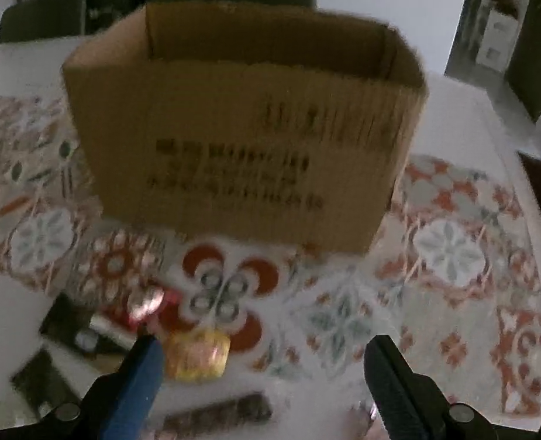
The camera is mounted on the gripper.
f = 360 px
What is the depth value of point (x=231, y=313)?
1. 24.7 centimetres
2. 13.3 centimetres
3. 45.9 centimetres
1
What is the depth value of point (x=402, y=102)?
1. 18.0 centimetres
2. 56.0 centimetres
3. 26.2 centimetres
4. 38.3 centimetres
1
What is the depth value of point (x=121, y=117)?
1. 21.4 centimetres
2. 11.9 centimetres
1
What is the depth value of point (x=241, y=78)?
1. 18.6 centimetres
2. 36.7 centimetres
1
What is the depth value of point (x=199, y=310)?
1. 53.5 centimetres
2. 24.7 centimetres
2
